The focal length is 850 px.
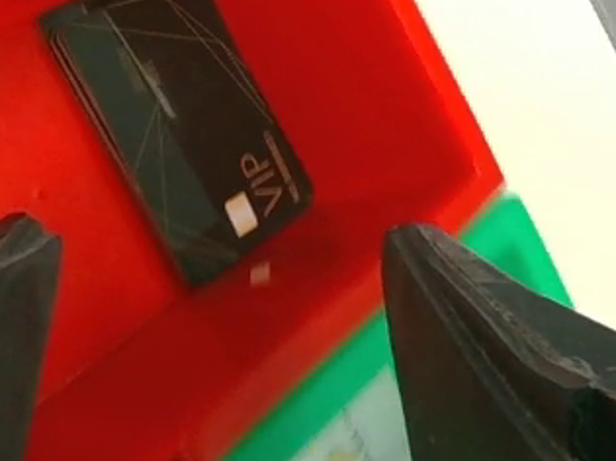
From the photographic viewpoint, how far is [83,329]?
242 millimetres

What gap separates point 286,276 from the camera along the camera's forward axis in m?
0.233

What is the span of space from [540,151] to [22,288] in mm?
289

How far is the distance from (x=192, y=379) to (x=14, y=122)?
0.093 metres

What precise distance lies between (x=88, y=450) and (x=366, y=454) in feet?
0.386

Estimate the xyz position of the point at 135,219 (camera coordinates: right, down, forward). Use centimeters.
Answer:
(-5.3, -0.3, 25.5)

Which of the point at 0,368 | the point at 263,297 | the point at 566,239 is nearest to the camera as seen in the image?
the point at 0,368

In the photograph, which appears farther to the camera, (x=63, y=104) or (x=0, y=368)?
(x=63, y=104)

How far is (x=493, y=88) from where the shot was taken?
1.181 ft

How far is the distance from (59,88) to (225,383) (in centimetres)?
10.8

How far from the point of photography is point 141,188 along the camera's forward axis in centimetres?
24.9

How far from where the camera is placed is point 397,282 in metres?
0.141

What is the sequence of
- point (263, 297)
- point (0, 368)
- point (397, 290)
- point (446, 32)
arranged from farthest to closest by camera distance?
1. point (446, 32)
2. point (263, 297)
3. point (397, 290)
4. point (0, 368)

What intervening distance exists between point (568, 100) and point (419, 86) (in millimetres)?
182

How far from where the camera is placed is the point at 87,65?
243 mm

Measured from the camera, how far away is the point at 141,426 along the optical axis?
0.188 m

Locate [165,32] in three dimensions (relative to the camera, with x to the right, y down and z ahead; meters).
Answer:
(-0.044, -0.062, 0.254)

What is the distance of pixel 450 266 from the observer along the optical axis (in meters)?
0.119

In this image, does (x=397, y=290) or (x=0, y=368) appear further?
(x=397, y=290)

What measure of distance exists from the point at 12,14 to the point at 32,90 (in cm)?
2.3

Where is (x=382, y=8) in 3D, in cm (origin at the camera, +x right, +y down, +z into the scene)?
(1.9, -5.9, 22.2)

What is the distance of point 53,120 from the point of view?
24.1 centimetres

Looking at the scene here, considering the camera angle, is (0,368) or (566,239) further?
(566,239)
